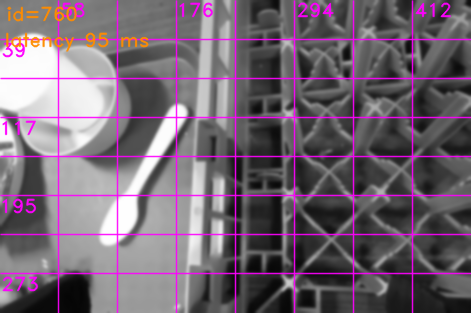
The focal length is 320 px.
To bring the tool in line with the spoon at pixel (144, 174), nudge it left.
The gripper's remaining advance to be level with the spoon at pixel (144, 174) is 21.3 centimetres.
